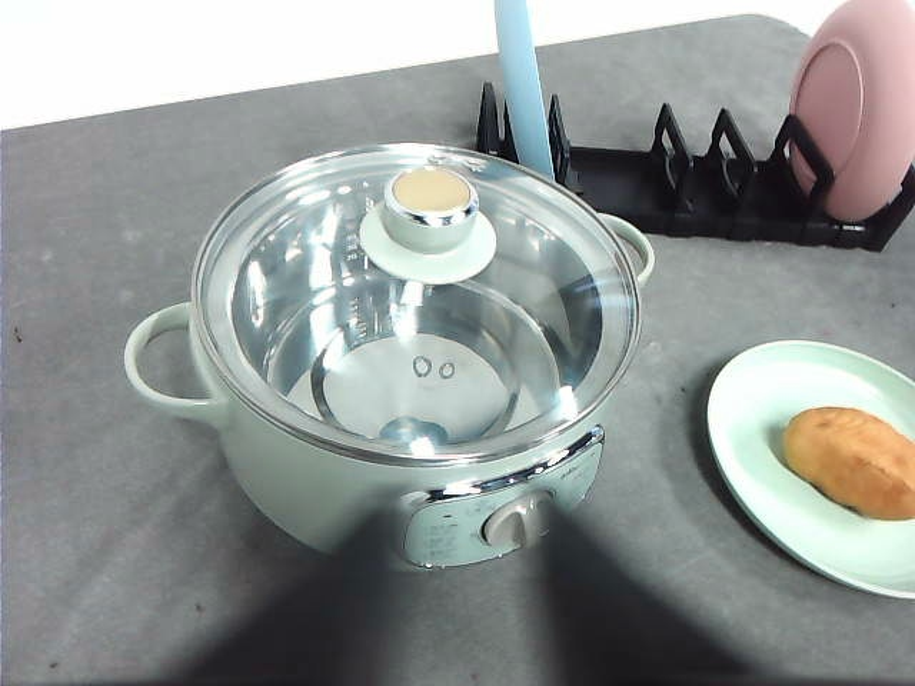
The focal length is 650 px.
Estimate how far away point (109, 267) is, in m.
0.531
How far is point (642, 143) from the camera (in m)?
0.751
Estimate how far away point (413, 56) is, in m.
0.798
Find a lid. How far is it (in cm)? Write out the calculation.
Pixel: (468, 275)
Edge pixels: (195, 304), (638, 304)
Apparent size = 638 − 195 = 443 px
Real size ≈ 23.6 cm
Depth = focal length × real size ÷ apparent size = 650 × 23.6 ÷ 443 = 34.6 cm
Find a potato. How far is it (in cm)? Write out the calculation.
Pixel: (847, 450)
Edge pixels: (836, 500), (875, 417)
Apparent size = √((875 − 836)² + (500 − 417)²) = 92 px
Real size ≈ 6.1 cm
Depth = focal length × real size ÷ apparent size = 650 × 6.1 ÷ 92 = 43.1 cm
